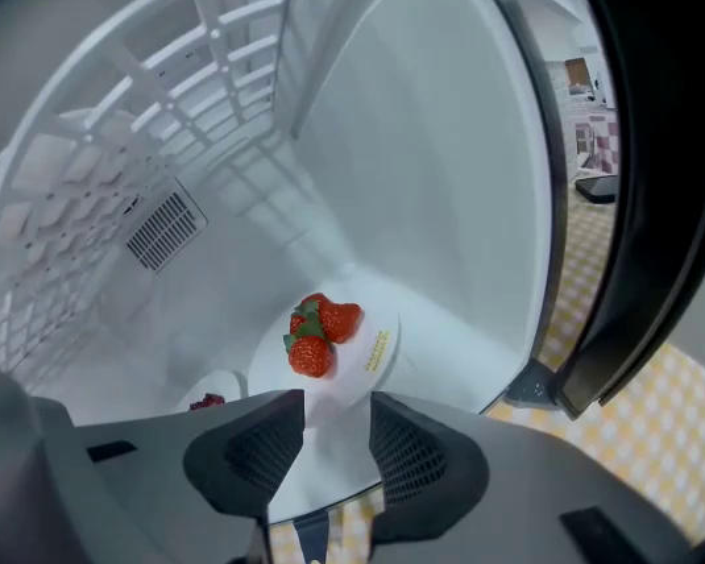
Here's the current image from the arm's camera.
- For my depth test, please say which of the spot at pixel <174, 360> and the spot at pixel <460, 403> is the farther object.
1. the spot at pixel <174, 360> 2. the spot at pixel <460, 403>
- 1
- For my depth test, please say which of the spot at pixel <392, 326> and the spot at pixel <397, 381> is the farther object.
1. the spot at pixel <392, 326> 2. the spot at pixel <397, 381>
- 1
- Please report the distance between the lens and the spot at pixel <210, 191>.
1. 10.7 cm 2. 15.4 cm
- 2
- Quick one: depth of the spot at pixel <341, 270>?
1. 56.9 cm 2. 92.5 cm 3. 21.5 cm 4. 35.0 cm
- 3
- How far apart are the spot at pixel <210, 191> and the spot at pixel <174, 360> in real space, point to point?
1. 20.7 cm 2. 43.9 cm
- 1
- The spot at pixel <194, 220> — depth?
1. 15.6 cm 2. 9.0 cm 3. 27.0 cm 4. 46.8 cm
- 1
